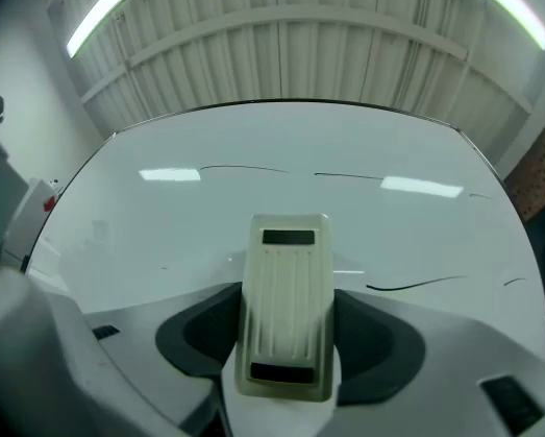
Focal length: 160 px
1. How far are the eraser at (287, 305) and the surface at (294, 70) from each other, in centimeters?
155.3 cm
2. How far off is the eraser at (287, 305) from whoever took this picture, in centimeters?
7.9 cm
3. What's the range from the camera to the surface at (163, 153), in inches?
9.8 in
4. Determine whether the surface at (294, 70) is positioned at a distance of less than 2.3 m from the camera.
yes
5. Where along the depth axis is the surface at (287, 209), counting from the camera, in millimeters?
147 mm
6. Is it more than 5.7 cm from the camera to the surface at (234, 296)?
yes
